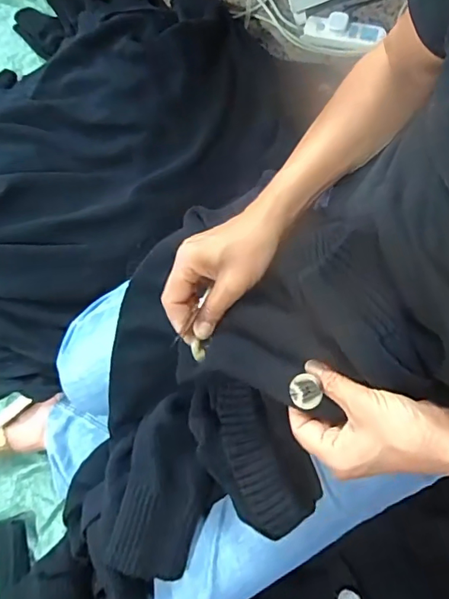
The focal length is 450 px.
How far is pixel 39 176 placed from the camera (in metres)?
0.753

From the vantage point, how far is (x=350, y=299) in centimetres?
35.9

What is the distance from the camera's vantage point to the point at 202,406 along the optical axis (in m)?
0.464

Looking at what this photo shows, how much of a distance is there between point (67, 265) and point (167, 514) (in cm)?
42.3

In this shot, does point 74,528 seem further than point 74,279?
No

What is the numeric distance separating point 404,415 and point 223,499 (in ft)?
0.806

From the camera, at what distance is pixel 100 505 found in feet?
1.921

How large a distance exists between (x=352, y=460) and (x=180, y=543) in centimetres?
24.0

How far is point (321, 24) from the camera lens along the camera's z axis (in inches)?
31.43

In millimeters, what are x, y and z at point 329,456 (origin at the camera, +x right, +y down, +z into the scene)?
(82, 113, 367)

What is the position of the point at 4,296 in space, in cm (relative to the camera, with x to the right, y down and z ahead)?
(-33.4, -1.6, 75.2)

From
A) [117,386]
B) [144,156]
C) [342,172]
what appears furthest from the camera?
[144,156]

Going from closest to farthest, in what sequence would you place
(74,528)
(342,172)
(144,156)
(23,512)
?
1. (342,172)
2. (74,528)
3. (144,156)
4. (23,512)

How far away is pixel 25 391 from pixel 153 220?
1.105ft

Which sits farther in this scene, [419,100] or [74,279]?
[74,279]

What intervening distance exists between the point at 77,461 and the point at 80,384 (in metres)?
0.253

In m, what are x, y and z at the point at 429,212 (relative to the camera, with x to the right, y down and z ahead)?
(0.155, -0.066, 0.320)

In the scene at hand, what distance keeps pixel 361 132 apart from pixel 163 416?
1.081 feet

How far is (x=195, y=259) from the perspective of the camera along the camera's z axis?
1.261ft

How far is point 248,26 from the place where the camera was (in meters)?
0.836

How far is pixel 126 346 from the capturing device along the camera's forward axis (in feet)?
1.654

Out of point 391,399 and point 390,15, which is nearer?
point 391,399

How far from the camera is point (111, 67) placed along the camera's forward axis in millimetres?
736
